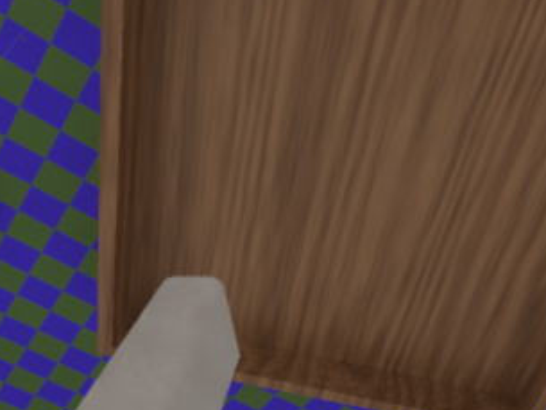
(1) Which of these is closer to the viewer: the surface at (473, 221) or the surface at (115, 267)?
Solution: the surface at (473, 221)
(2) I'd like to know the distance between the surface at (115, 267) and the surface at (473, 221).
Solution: 0.126 m
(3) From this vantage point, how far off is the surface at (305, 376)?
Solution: 0.237 m
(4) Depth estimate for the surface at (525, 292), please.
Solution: 0.202 m
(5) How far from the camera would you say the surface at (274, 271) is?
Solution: 0.222 m
